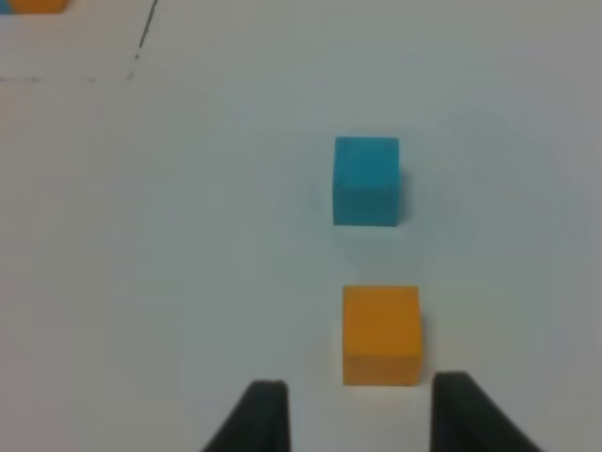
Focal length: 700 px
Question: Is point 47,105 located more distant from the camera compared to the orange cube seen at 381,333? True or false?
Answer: True.

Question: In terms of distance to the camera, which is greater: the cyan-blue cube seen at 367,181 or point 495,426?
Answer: cyan-blue cube seen at 367,181

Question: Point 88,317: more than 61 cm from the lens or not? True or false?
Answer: False.

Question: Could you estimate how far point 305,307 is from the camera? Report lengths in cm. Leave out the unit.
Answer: 40

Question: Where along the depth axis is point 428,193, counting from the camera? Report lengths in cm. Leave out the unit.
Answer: 46

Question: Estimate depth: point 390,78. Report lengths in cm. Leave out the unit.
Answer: 53

